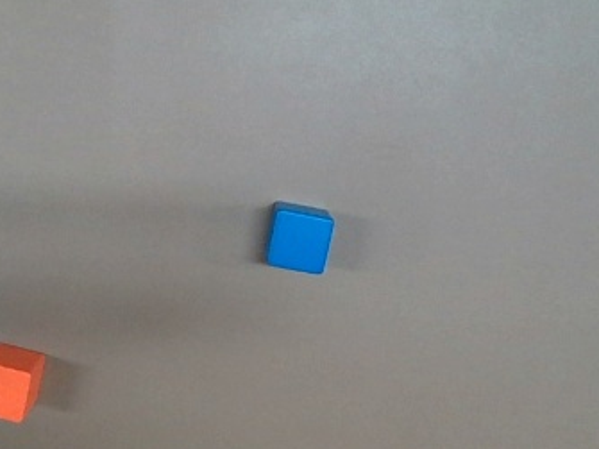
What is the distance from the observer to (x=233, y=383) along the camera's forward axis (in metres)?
0.66

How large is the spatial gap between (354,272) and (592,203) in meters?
0.23

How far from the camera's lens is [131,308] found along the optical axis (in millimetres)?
641

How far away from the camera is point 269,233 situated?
25.06 inches

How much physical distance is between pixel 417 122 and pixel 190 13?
0.22 metres

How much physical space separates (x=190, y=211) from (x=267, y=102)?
4.73 inches

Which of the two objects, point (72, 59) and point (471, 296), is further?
point (471, 296)

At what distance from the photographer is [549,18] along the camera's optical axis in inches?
24.37

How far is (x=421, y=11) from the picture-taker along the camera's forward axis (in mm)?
611

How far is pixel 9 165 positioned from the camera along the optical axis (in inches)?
24.02

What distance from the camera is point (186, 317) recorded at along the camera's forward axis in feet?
2.12

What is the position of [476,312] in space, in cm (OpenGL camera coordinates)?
(16.6, -8.3, -66.4)

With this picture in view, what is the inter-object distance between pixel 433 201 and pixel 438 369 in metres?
0.16

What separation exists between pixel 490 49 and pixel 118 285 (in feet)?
1.30

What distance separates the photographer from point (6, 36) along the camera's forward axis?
0.59 metres

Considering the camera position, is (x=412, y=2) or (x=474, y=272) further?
(x=474, y=272)

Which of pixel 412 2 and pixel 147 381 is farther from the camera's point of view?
pixel 147 381

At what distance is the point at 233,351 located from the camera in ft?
2.15

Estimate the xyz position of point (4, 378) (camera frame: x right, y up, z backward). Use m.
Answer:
(-0.262, -0.137, -0.592)

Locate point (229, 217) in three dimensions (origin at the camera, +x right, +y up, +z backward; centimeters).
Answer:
(-6.5, 0.6, -63.2)

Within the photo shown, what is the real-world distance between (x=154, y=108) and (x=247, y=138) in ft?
0.28
